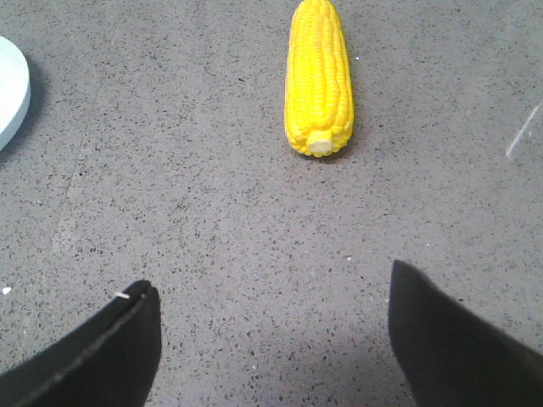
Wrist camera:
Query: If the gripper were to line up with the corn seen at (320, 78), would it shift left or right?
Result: Right.
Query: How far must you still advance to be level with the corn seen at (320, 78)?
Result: 212mm.
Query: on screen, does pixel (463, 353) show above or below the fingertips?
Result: Below.
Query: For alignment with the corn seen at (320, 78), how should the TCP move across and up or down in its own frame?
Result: Right 32mm and up 43mm.
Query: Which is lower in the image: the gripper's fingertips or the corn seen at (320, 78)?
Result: The gripper's fingertips.
